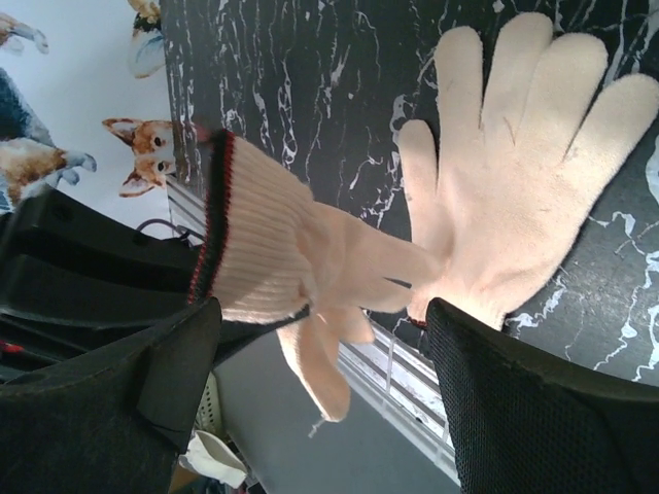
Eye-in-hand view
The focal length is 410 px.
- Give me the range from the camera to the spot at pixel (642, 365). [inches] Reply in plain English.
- Estimated at 8.3 in.
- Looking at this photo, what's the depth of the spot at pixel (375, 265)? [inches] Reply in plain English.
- 8.3 in, roughly.
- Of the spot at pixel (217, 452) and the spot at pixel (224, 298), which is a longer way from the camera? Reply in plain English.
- Looks like the spot at pixel (217, 452).
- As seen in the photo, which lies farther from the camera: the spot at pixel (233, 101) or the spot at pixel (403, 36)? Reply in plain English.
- The more distant is the spot at pixel (233, 101).
